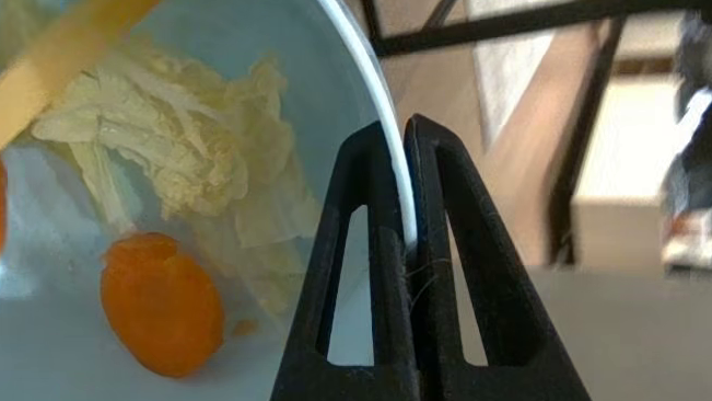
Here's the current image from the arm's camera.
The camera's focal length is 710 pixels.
**Which is more close to camera, the surface at <614, 329> or the surface at <432, 87>?
Options: the surface at <432, 87> | the surface at <614, 329>**
the surface at <614, 329>

**What's the straight distance from the surface at <704, 209> over to the surface at <609, 168>?
Options: 0.80 m | 1.26 m | 0.52 m | 0.33 m**
0.80 m

**Please compare the surface at <704, 209> and the surface at <633, 164> and say which is nearer to the camera.
Options: the surface at <633, 164> | the surface at <704, 209>**
the surface at <633, 164>

**Depth estimate for the surface at <628, 164>, please.
Options: 5.40 m | 2.92 m**
2.92 m

**Is the surface at <627, 228> out past 5 m from the camera?
Options: No | Yes**
No

